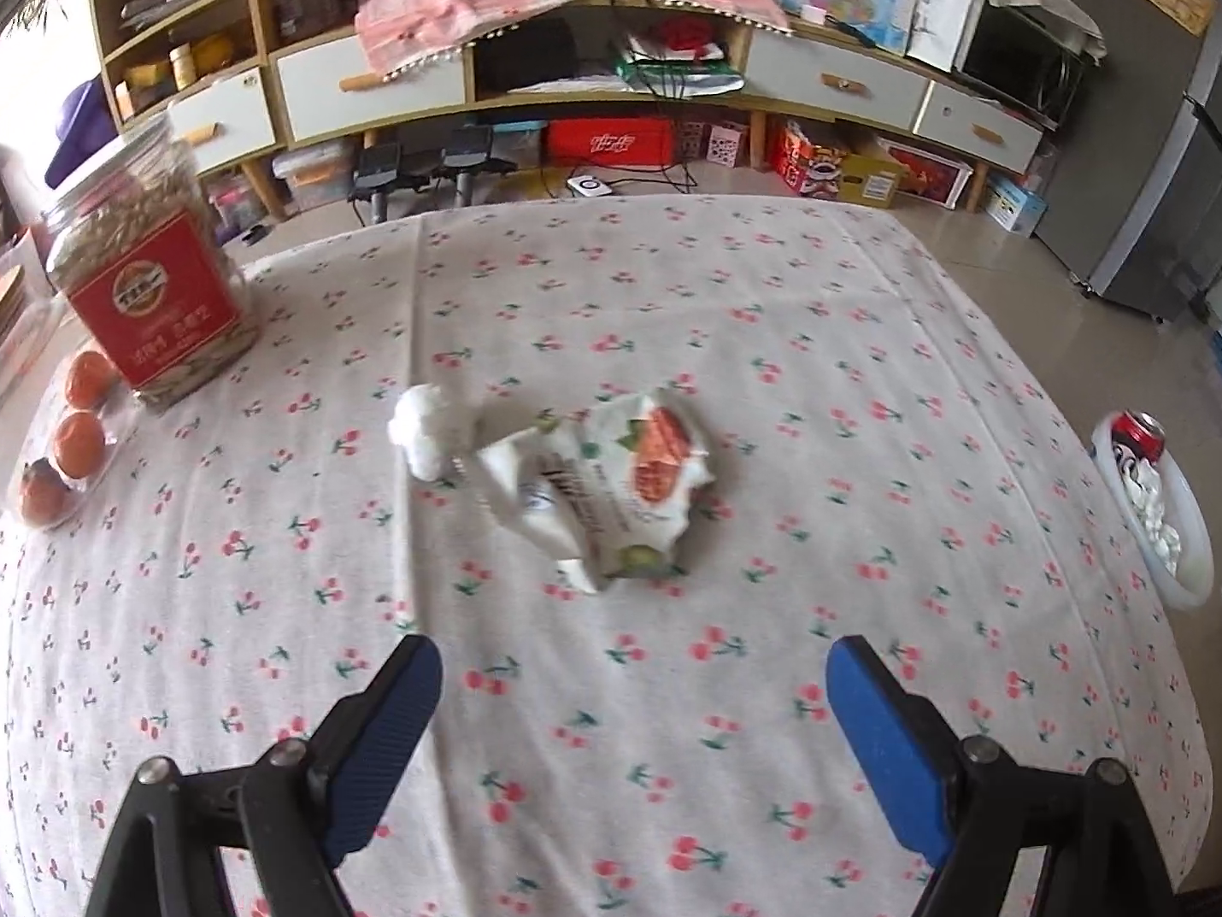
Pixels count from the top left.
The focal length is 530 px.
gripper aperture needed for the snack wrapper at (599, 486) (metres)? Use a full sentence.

The physical width of the snack wrapper at (599, 486) comes out to 0.083 m.

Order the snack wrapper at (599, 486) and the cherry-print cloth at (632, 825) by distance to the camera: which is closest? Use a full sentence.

From the camera's viewpoint, the closer of the snack wrapper at (599, 486) and the cherry-print cloth at (632, 825) is the cherry-print cloth.

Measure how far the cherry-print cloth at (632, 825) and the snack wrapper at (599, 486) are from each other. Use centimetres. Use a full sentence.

As the crow flies, the cherry-print cloth at (632, 825) to the snack wrapper at (599, 486) is 12.6 cm.

